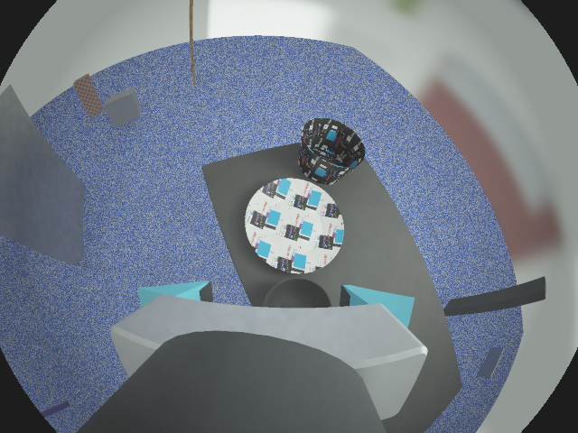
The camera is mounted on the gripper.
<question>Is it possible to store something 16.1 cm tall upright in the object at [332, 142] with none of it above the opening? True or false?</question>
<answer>False.</answer>
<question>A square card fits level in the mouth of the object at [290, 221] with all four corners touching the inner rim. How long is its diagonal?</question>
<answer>23.1 cm.</answer>
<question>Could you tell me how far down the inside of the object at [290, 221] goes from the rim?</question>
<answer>2.3 cm.</answer>
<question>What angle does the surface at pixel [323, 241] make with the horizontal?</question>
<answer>21 degrees.</answer>
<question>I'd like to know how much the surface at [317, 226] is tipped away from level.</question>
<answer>1 degree.</answer>
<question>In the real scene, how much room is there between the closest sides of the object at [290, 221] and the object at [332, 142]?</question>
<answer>2.2 cm.</answer>
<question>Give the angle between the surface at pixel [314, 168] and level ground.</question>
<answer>80 degrees.</answer>
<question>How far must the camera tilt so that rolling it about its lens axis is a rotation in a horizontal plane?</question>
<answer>26 degrees.</answer>
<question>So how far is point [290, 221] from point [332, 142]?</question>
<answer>28.6 cm.</answer>
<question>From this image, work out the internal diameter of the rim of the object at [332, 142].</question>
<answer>17.4 cm.</answer>
